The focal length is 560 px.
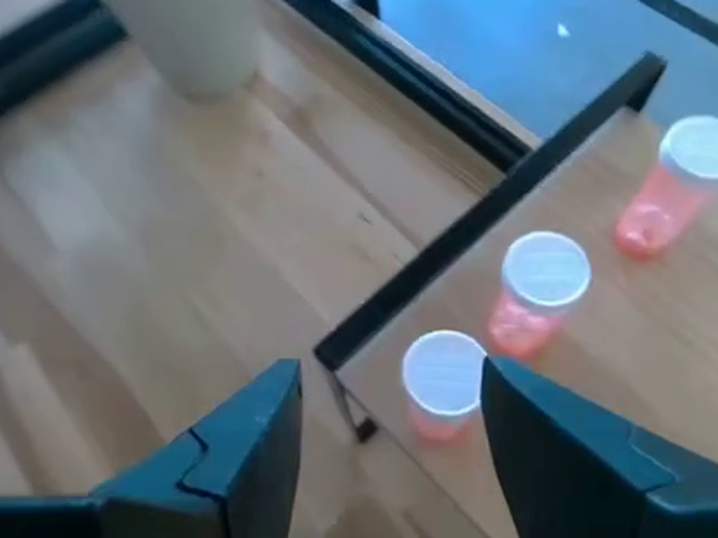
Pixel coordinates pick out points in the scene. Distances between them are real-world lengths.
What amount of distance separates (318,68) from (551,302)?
39.8 centimetres

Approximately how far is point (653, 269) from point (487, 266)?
71mm

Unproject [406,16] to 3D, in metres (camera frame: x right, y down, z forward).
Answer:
(0.144, -0.774, 1.731)

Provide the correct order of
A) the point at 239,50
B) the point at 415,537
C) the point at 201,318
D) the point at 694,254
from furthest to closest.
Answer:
the point at 239,50 > the point at 201,318 > the point at 415,537 > the point at 694,254

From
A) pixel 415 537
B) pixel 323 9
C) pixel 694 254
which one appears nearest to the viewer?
pixel 694 254

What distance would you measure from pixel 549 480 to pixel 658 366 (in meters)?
0.175

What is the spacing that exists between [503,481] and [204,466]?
55mm

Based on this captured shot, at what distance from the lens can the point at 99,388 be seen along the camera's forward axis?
0.388 m

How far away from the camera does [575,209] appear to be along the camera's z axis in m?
0.261

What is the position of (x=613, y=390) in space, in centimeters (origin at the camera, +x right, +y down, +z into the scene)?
(10.1, 4.9, 22.3)

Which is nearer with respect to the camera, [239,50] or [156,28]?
[156,28]

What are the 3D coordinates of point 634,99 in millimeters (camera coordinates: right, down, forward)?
(134, -83, 277)

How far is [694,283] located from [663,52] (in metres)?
1.657

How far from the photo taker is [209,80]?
0.482 metres

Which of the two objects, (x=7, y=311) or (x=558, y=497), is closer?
(x=558, y=497)

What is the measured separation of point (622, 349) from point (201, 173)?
0.355 meters

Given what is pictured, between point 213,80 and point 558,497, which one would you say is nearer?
point 558,497

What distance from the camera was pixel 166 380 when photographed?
15.28 inches

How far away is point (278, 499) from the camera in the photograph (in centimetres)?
8.1

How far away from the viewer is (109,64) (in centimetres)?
53.0

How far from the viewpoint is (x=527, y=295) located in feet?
0.576

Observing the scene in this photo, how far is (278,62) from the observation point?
0.516m

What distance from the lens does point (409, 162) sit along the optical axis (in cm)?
45.7
